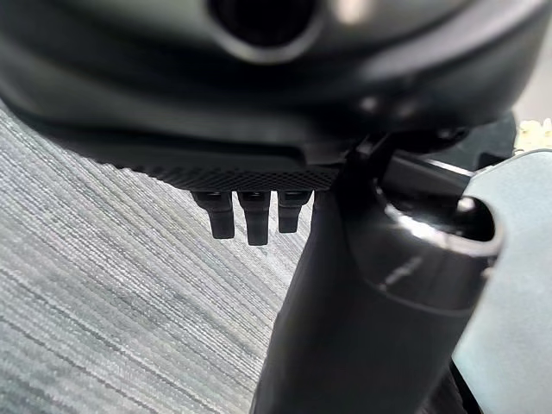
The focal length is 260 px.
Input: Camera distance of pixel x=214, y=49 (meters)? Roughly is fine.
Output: 0.04 m
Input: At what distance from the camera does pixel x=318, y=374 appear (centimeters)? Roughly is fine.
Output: 6 cm
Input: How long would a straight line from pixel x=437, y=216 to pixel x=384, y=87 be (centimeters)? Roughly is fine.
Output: 3 cm
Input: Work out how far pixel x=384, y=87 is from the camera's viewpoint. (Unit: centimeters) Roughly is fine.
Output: 5 cm
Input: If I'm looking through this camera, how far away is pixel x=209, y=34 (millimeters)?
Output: 42 mm
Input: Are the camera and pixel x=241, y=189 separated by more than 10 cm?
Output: no
